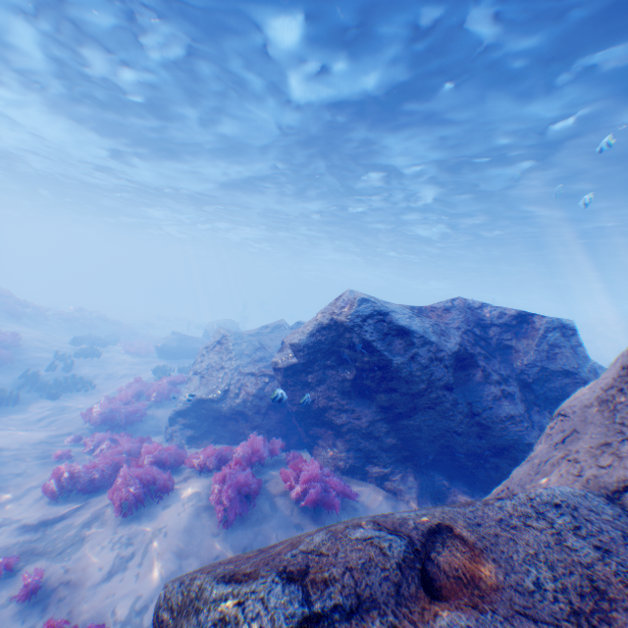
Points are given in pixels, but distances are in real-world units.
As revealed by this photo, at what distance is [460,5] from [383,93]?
142 inches

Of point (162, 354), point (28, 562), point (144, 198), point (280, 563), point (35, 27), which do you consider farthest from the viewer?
point (144, 198)

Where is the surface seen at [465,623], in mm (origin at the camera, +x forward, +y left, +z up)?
(2121, -1024, -2091)

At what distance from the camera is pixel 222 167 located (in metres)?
19.8

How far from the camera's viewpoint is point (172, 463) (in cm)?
775

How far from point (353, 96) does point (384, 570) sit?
13462mm

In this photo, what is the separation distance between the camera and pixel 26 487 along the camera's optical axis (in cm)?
723

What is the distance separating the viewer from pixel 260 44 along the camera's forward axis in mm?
9805

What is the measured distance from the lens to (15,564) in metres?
5.08

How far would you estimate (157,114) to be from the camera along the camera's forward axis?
14.8 meters

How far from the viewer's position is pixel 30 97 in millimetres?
15070

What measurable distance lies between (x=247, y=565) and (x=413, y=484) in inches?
173

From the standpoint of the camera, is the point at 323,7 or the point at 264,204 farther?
the point at 264,204

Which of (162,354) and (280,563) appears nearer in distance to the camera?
(280,563)

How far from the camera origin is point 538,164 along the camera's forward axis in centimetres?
1395

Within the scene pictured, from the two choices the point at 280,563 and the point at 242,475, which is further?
the point at 242,475

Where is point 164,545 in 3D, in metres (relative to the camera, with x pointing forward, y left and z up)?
(5.30, 2.53, -3.90)

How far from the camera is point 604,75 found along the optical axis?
8.96m

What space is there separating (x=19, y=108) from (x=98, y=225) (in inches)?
1563

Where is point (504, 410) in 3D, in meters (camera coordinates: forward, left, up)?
(5.64, -3.43, -1.74)

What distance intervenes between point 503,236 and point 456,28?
1984 centimetres

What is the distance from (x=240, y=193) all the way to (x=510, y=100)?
60.9 feet

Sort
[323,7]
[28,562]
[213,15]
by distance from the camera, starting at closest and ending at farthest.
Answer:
[28,562]
[323,7]
[213,15]
